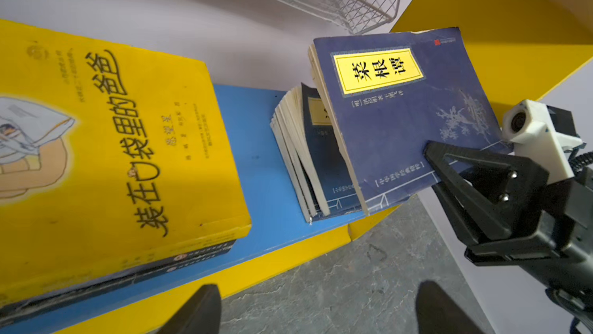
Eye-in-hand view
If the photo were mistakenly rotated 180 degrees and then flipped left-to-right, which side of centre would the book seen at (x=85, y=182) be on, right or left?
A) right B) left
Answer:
B
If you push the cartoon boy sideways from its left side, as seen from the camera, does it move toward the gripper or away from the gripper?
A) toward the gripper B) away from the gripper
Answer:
A
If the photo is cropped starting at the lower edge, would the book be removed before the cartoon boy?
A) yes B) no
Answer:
A
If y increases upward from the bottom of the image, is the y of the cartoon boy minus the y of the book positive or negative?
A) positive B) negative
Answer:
A
